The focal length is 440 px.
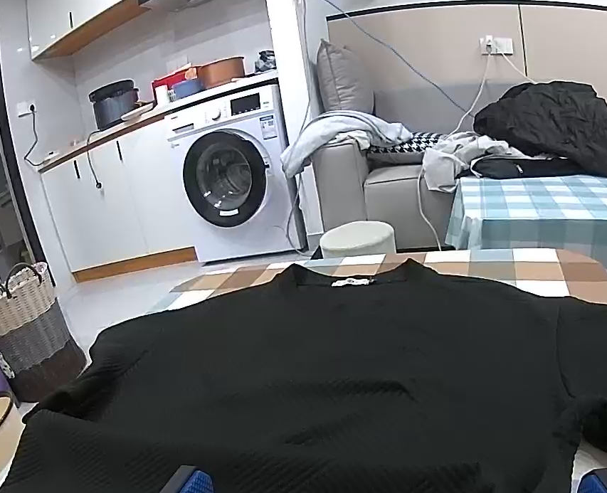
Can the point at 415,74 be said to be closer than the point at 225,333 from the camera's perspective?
No

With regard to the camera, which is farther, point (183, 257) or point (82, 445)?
point (183, 257)

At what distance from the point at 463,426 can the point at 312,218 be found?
1.867 meters

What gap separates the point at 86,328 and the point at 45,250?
1047 mm

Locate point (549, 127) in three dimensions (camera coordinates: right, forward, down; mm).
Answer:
(1000, 1612, -566)

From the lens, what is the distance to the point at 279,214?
7.354 feet

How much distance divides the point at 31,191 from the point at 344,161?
7.538 ft

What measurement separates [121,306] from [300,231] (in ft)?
3.582

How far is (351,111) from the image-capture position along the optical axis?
1948 millimetres

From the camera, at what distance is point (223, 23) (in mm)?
2681

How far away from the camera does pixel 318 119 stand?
1.906 metres

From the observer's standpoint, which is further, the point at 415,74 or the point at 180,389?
the point at 415,74

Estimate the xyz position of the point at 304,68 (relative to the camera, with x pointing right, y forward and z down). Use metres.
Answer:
(-0.028, 2.147, -0.934)

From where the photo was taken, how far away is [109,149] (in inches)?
100.04

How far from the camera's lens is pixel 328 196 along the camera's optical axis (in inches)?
76.53

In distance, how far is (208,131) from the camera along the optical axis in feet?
7.302

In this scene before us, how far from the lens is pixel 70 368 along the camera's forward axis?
1.445 m

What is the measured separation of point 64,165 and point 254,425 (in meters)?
2.978

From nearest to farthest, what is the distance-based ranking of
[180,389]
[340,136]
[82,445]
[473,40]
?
[82,445] → [180,389] → [340,136] → [473,40]

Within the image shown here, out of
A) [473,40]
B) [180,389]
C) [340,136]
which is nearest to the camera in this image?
[180,389]

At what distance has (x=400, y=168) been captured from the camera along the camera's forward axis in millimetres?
1919

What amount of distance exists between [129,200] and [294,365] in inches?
97.53

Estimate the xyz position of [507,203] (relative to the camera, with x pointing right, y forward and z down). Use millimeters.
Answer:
(597, 1203, -150)
